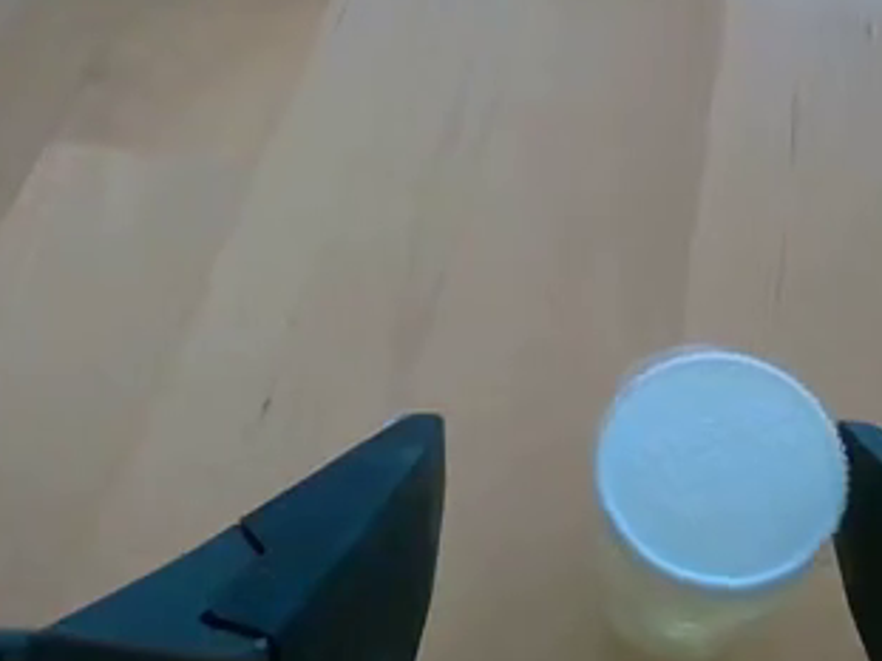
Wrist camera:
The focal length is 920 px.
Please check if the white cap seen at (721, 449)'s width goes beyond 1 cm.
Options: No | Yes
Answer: Yes
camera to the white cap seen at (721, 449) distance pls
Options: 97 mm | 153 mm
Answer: 97 mm
